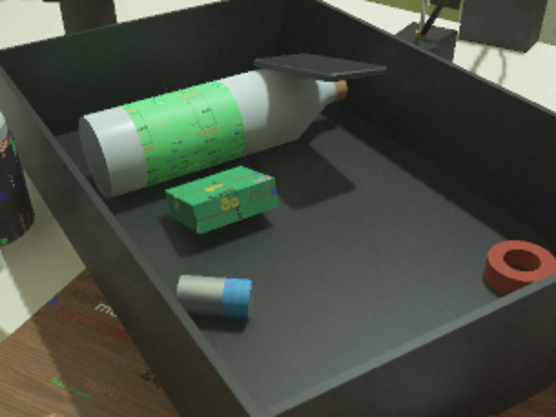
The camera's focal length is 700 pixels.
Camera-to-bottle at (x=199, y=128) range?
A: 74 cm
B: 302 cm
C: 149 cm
A

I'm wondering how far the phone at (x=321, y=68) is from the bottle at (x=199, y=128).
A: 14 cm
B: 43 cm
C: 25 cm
A

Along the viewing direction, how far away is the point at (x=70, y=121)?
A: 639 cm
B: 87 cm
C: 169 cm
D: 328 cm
B

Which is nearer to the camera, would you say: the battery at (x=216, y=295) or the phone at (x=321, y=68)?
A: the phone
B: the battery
B

